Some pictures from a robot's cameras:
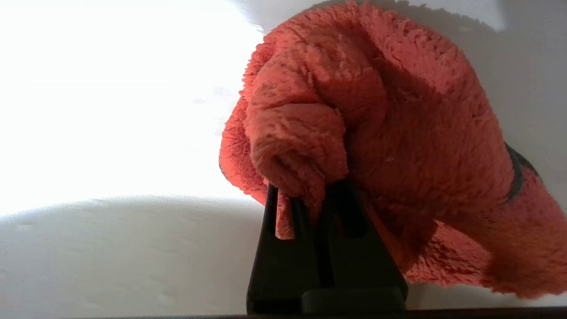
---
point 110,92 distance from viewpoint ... 0.16 meters
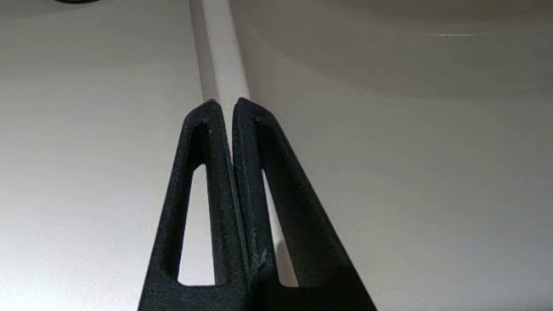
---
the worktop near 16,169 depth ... 0.31 meters
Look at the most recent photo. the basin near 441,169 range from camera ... 0.40 meters
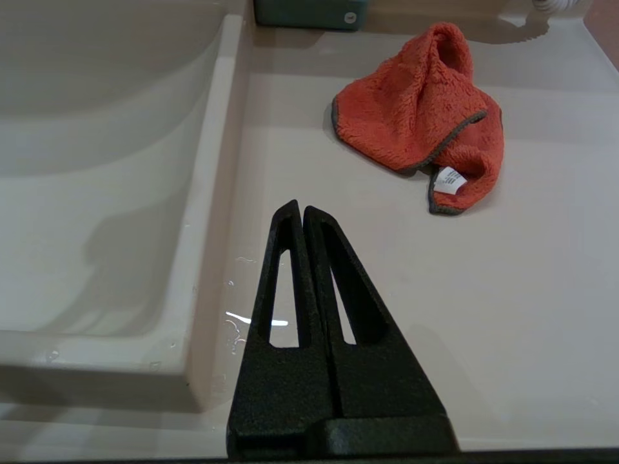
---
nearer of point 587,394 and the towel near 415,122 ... point 587,394
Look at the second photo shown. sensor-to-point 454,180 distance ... 0.39 meters
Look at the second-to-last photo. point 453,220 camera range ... 0.37 meters
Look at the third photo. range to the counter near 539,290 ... 0.27 meters
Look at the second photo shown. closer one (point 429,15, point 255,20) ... point 255,20
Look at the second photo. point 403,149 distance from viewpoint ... 0.41 meters
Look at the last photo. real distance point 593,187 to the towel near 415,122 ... 0.14 meters
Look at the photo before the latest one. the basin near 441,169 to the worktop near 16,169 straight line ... 0.28 meters
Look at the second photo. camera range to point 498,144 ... 0.42 meters
